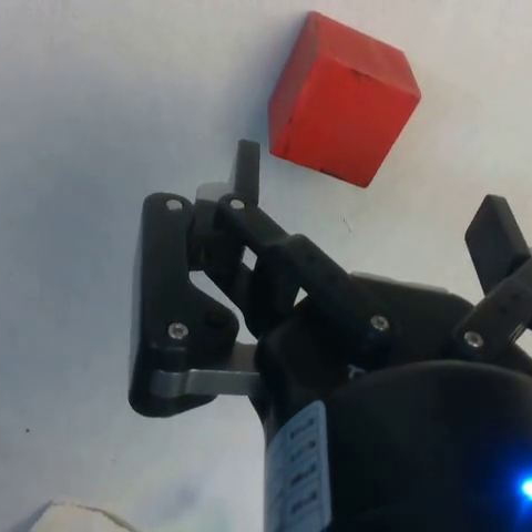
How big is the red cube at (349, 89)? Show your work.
Real size: about 6.4 cm
Endpoints: (314, 167), (372, 39)
Size in the image = sqrt((372 - 314)^2 + (167 - 39)^2) = 141 px
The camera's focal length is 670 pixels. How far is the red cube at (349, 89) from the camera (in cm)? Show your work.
Distance = focal length * real size / size in the image = 670 * 6.4 / 141 = 30.4 cm
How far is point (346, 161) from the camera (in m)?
0.30
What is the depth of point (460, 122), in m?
0.34
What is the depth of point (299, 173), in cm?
36.0
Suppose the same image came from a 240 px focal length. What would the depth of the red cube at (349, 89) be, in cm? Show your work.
Distance = focal length * real size / size in the image = 240 * 6.4 / 141 = 10.9 cm
